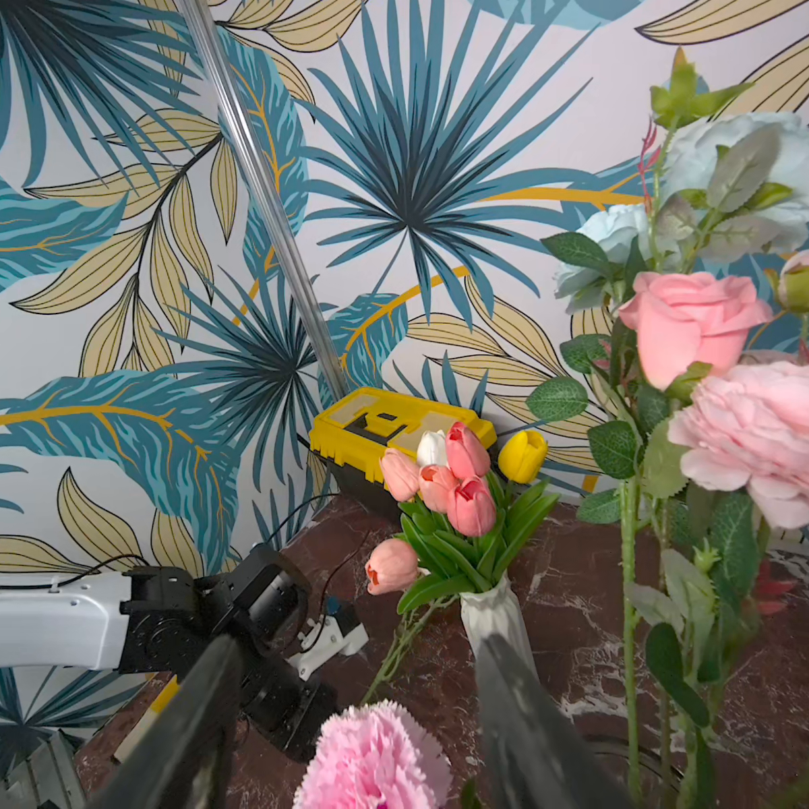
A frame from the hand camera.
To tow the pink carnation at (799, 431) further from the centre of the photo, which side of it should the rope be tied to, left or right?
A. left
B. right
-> B. right
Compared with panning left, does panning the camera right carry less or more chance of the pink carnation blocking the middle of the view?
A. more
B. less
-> A. more
